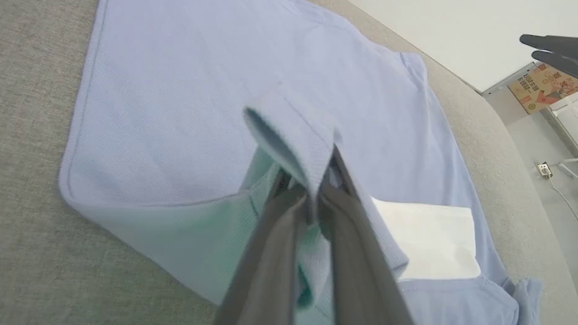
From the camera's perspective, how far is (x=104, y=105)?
0.168 metres

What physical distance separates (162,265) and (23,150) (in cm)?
8.7

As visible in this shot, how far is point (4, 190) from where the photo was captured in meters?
0.137

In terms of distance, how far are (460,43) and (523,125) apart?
51.62 inches

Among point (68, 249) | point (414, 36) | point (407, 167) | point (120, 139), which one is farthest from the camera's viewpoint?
point (414, 36)

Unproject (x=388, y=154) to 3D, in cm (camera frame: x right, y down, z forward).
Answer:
(9.8, -0.8, 29.7)

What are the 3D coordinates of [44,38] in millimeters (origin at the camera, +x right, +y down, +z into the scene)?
(-136, -69, 162)

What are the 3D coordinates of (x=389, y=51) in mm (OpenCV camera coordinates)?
(142, -157, 409)

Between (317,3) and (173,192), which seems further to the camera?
(317,3)

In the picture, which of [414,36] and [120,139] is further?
[414,36]

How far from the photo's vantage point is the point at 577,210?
2.003m

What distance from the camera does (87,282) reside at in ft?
0.480

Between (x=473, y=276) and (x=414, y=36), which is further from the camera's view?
(x=414, y=36)

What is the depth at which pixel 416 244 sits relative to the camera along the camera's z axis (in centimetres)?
26.1

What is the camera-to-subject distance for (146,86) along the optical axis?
0.184 m

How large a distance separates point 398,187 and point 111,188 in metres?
0.234

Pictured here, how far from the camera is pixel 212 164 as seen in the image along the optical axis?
192 mm

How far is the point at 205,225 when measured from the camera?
16.1 cm

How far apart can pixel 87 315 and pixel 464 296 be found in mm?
274

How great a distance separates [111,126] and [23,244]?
2.62 inches

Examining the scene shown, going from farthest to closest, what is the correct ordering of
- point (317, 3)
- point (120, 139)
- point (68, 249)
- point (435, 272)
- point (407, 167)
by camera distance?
point (317, 3) > point (407, 167) > point (435, 272) > point (120, 139) > point (68, 249)

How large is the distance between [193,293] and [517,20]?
159.8 centimetres

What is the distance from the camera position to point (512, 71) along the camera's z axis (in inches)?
57.36
